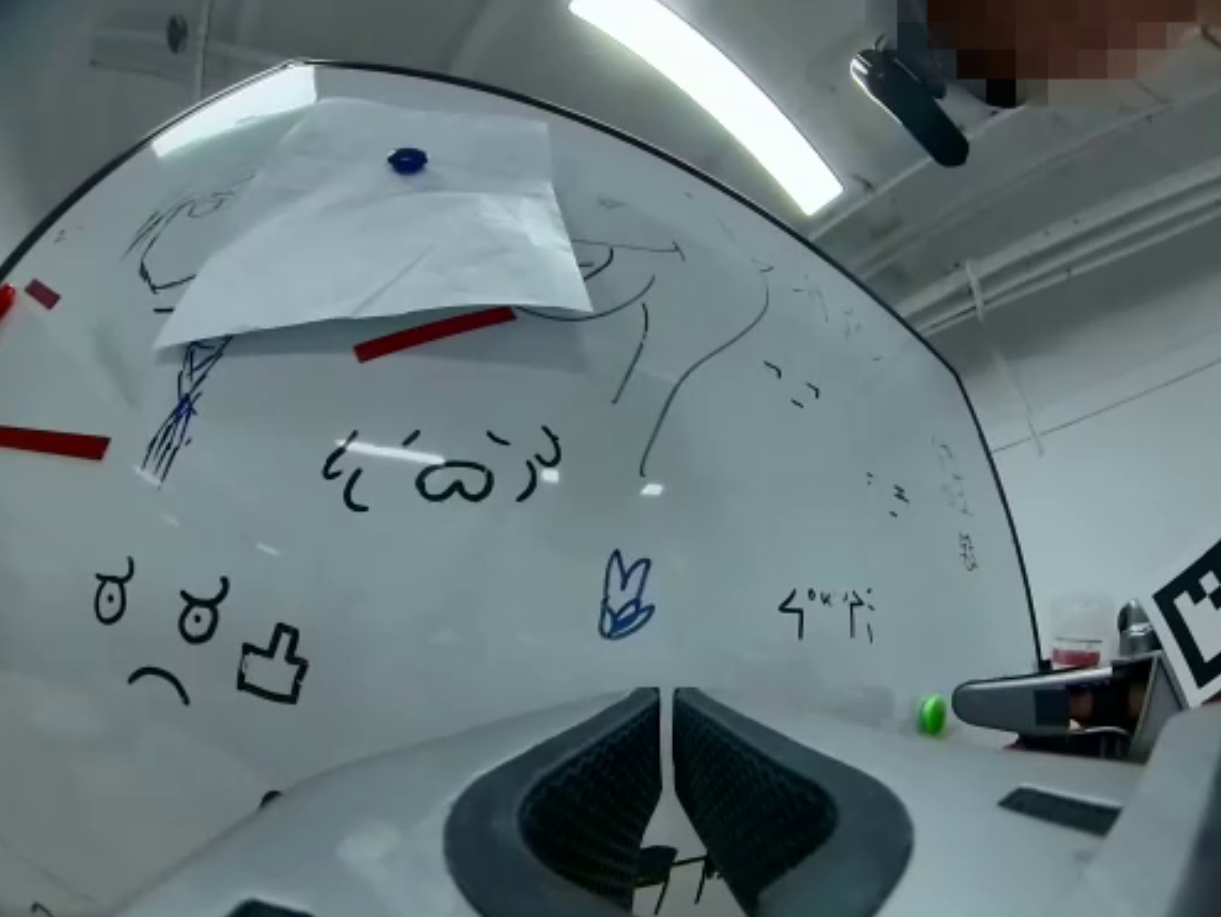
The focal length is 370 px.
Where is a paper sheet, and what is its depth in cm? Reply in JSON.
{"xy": [399, 255], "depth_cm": 15.6}
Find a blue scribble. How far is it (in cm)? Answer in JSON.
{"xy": [626, 611], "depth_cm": 15.1}
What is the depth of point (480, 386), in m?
0.155
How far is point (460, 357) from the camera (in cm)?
15.5
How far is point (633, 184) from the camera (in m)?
0.293
